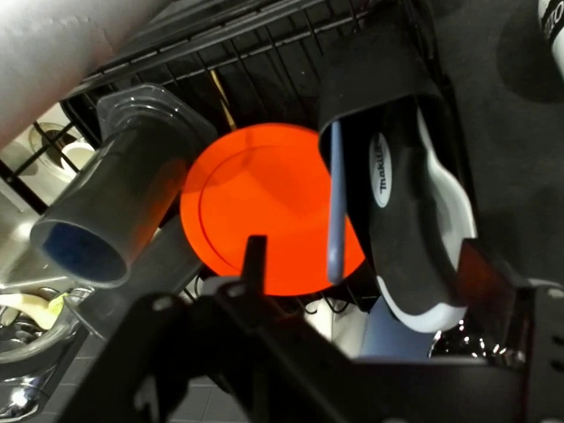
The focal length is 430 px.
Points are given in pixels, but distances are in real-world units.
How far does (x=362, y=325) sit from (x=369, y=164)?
255mm

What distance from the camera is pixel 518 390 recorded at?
0.08 meters

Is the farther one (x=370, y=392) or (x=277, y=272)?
(x=277, y=272)

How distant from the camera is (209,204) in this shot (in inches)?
14.22

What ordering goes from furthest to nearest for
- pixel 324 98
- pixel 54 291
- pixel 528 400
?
pixel 54 291 > pixel 324 98 > pixel 528 400

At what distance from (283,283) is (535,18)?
0.876 ft

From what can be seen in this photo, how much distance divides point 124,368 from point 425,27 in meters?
0.29

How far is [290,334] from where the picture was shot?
3.64 inches

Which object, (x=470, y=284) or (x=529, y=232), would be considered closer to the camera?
(x=470, y=284)

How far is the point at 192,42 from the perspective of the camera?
0.985 ft

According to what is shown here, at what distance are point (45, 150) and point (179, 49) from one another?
15.0 centimetres

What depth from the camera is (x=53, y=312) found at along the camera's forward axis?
72.7 centimetres

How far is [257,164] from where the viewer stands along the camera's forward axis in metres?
0.34

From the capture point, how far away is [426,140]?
0.672 ft

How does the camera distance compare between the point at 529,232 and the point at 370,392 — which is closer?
the point at 370,392

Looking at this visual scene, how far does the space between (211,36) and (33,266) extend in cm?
64.5

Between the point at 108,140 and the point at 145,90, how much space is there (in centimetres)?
4.7

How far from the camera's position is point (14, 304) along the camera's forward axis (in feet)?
2.49

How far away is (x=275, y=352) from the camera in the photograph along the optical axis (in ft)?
0.29

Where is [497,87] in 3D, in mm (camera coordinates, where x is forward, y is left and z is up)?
(314, -158, 91)

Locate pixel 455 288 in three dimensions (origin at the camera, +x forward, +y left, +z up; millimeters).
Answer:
(179, -72, -32)

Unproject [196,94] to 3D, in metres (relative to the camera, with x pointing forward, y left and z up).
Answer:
(0.334, 0.066, 0.091)

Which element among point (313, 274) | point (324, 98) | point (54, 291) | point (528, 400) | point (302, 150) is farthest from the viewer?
point (54, 291)
